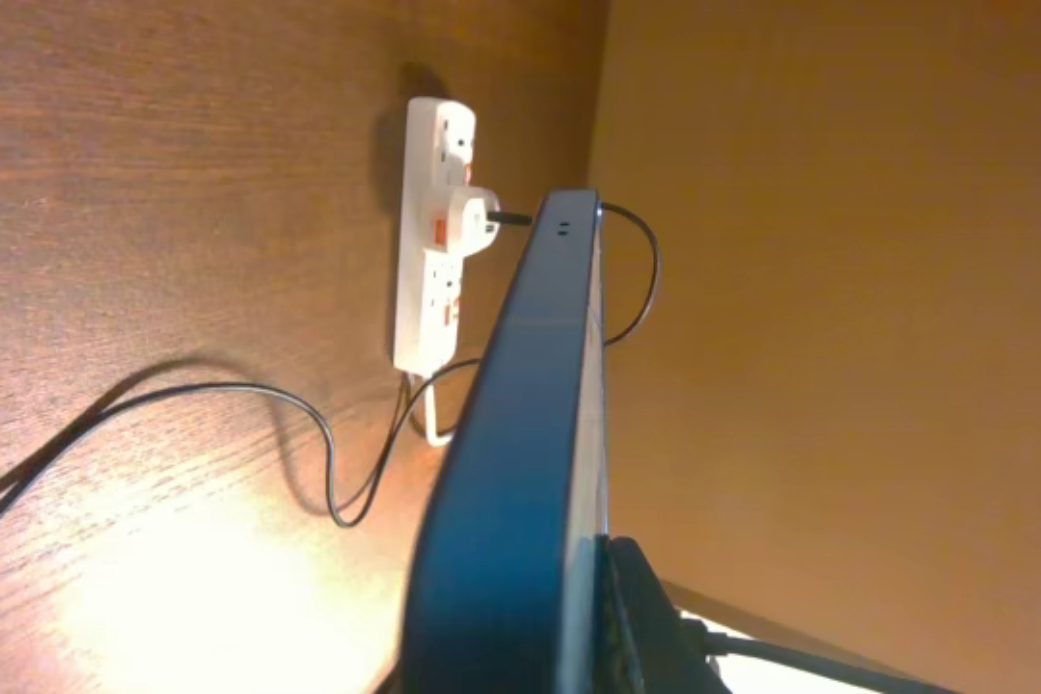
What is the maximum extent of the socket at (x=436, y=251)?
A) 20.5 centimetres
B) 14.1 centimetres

A)

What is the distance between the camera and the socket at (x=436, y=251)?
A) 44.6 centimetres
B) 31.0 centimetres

A)

